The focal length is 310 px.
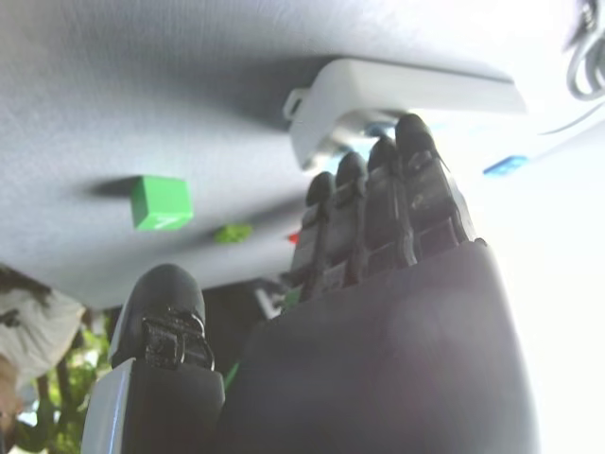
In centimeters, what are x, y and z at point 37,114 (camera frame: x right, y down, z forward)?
(-13.5, -6.0, 14.3)

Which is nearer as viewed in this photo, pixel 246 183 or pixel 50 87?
pixel 50 87

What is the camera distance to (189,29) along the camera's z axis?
0.125 meters

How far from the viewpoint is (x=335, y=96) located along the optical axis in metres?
0.157

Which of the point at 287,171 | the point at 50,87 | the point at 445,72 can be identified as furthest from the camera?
the point at 287,171

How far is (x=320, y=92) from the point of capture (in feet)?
0.542

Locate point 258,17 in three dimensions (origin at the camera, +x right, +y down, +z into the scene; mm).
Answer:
(-27, -93, 128)

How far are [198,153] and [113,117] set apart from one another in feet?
0.194

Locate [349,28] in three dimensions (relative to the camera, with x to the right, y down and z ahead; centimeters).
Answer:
(1.2, -10.0, 14.6)

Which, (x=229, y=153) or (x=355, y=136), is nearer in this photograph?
(x=355, y=136)

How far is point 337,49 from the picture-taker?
15.7 centimetres

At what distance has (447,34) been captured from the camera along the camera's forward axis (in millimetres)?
167

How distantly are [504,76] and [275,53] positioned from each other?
6.74 inches

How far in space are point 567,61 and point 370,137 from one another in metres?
0.191

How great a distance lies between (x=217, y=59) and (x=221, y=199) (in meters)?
0.173

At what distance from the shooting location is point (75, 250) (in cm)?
32.8

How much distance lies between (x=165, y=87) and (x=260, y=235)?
13.05 inches

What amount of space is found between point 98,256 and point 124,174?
0.211m

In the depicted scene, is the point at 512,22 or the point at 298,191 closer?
the point at 512,22

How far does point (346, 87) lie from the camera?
6.11 inches

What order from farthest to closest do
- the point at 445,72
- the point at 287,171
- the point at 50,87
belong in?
the point at 287,171
the point at 445,72
the point at 50,87

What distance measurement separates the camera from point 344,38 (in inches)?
5.95

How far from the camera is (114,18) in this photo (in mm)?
112
